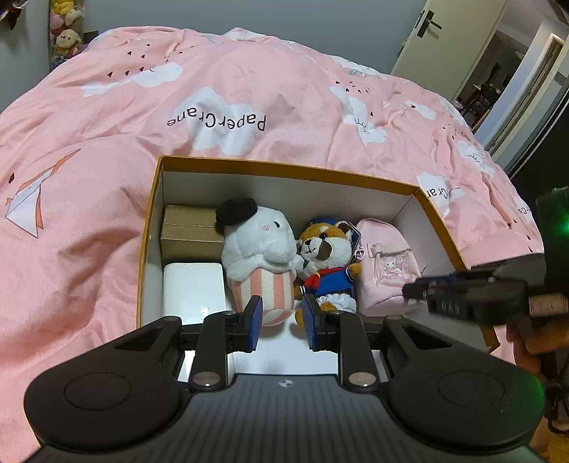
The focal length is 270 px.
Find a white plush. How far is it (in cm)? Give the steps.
Position in the image: (255, 243)
Endpoints: (223, 245), (295, 242)
Apparent size = √((295 - 223)² + (245 - 242)²) = 72 px
True size ≈ 6.7 cm
Distance = focal length · true size / apparent size = 270 · 6.7 / 72 = 25.1 cm
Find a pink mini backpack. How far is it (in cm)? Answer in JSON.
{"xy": [384, 253], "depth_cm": 28.6}
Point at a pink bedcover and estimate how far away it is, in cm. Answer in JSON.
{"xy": [84, 140], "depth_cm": 26.5}
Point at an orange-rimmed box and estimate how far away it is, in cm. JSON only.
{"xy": [303, 192], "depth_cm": 26.9}
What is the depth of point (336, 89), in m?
0.492
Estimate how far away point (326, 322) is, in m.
0.109
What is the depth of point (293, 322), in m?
0.267
